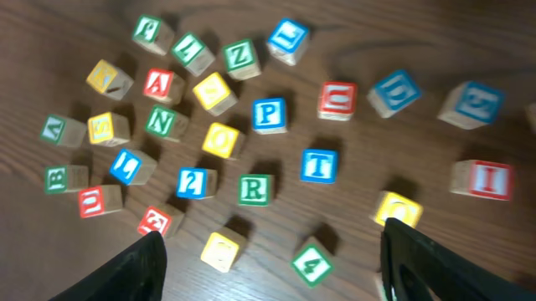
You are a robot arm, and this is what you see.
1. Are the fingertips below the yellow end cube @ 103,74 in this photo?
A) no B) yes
B
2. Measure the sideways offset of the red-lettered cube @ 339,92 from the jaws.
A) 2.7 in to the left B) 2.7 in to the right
B
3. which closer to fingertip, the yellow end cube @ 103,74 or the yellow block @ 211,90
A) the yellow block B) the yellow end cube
A
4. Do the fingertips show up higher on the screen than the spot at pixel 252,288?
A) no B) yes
B
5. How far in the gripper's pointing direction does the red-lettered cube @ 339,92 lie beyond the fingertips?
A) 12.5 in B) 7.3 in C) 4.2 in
B
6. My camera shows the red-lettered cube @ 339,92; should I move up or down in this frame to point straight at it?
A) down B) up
B
